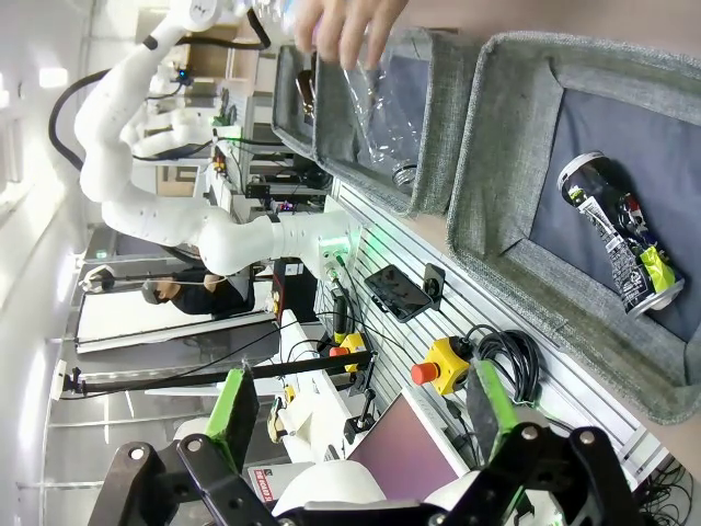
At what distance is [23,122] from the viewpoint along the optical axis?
2475 millimetres

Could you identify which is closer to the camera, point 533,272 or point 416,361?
point 533,272

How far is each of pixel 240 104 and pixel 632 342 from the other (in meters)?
2.295

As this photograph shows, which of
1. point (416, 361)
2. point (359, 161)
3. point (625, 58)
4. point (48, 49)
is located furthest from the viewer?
point (48, 49)

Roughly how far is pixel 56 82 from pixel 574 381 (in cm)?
462.3

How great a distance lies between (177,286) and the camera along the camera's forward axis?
2.566m

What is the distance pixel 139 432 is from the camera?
2.913m

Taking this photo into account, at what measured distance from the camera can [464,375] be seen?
666 millimetres

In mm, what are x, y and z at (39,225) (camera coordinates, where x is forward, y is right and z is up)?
(2856, -2868, 421)

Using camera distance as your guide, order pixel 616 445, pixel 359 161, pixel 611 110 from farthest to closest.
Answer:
pixel 359 161 > pixel 616 445 > pixel 611 110

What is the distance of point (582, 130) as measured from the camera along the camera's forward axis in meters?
0.309

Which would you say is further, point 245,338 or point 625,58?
point 245,338

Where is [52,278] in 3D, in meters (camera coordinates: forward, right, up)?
(3.029, -2.841, -0.075)

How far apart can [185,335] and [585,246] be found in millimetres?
3957

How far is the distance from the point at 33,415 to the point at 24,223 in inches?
64.23

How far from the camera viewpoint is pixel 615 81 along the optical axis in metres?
0.261

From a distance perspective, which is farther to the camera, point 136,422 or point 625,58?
point 136,422

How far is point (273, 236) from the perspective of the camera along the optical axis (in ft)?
3.265

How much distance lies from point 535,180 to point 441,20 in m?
0.278

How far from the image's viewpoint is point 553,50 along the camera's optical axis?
0.275 metres

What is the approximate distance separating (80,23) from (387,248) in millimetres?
4745

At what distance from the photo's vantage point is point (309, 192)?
8.961 ft

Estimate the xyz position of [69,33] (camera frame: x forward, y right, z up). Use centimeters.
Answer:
(294.5, -304.1, 256.2)
